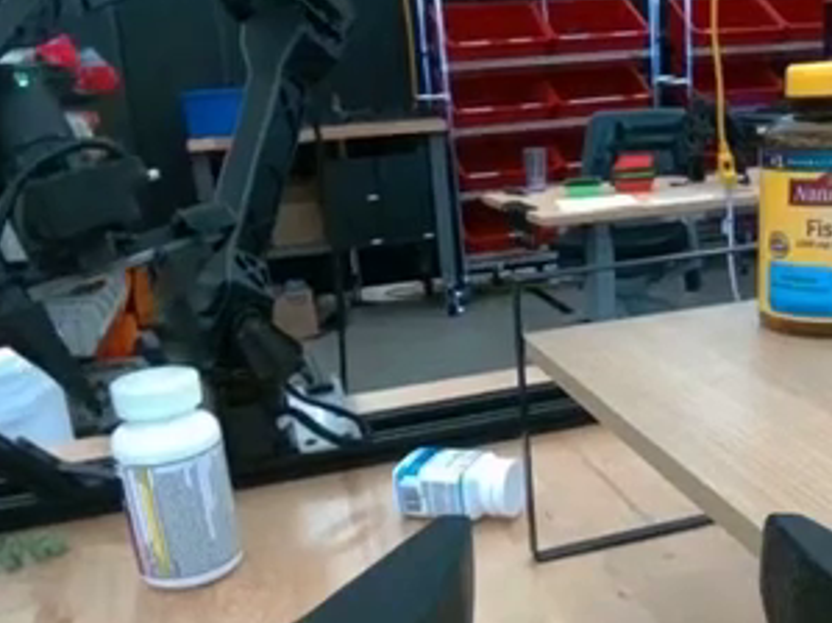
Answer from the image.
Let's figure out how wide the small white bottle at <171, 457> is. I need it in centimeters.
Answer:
I'd say 6.0cm.
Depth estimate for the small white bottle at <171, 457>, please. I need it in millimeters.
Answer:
532mm from the camera.
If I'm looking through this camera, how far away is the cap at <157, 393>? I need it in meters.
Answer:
0.527m.
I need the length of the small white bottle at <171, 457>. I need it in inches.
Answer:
Somewhere around 5.3in.
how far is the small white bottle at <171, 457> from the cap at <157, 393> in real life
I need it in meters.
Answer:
About 0.039m apart.
